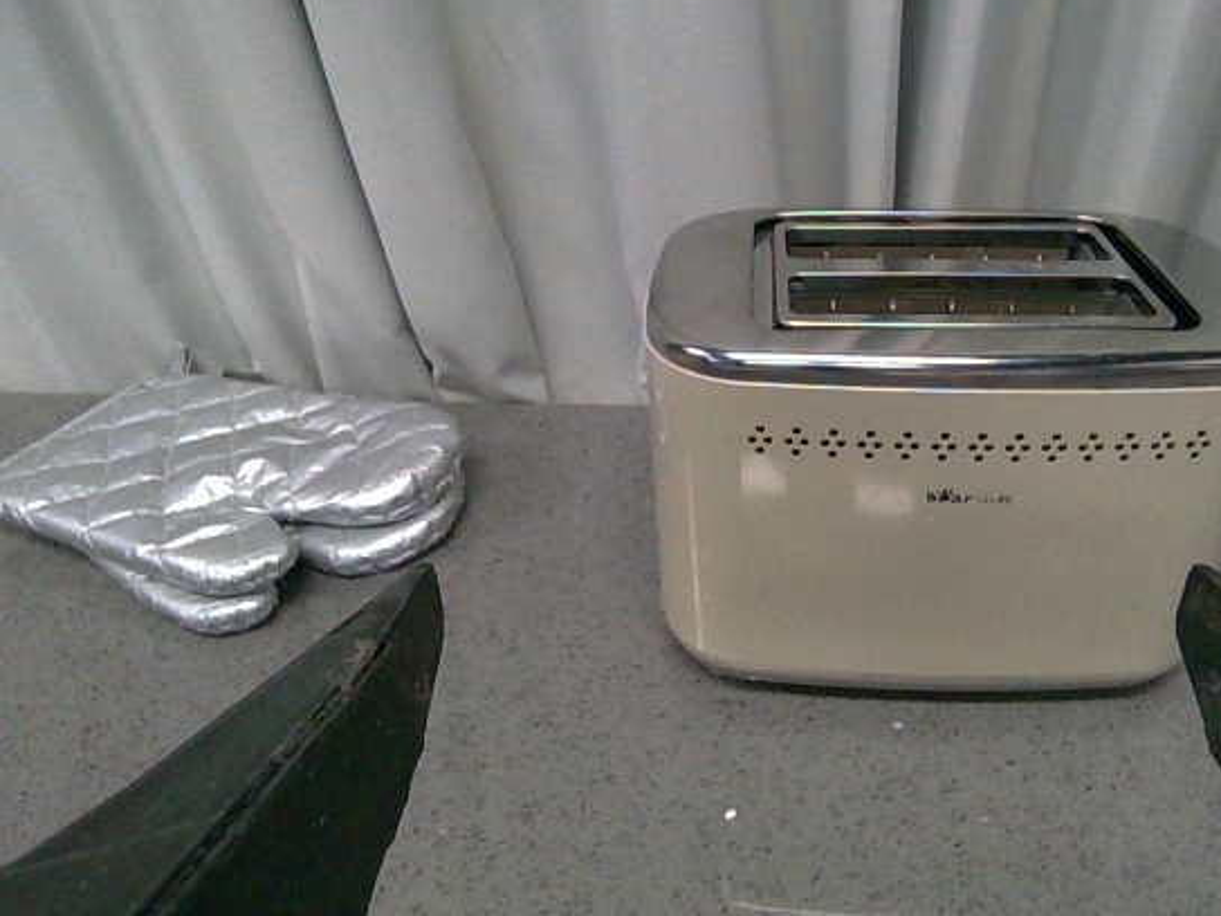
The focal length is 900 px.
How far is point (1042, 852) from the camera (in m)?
0.347
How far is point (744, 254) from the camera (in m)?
0.392
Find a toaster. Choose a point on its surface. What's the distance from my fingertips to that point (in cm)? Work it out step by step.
Where the fingertips would meet: at (789, 588), depth ≈ 10.0 cm
Toaster: at (959, 438), depth ≈ 32.7 cm
Ahead = object depth − fingertip depth = 32.7 − 10.0 = 22.7 cm
Right of the fingertips ≈ 8.0 cm
Down from the fingertips ≈ -0.4 cm
Total distance = √(ahead² + right² + down²) = √(22.7² + 8.0² + (-0.4)²) = 24.1 cm
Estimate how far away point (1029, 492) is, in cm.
34.0
